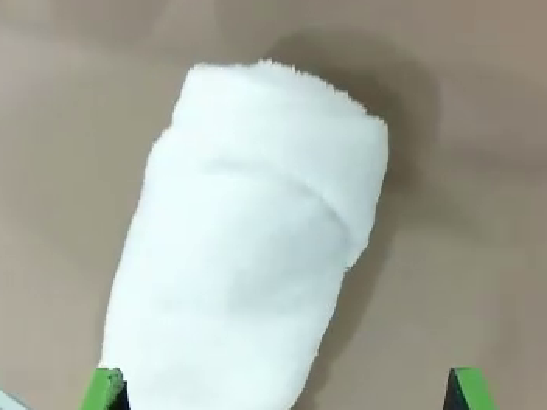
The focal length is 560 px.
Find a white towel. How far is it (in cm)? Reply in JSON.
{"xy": [230, 342], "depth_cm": 18.4}
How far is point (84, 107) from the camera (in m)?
0.272
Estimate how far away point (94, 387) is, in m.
0.119
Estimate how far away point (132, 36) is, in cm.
25.7
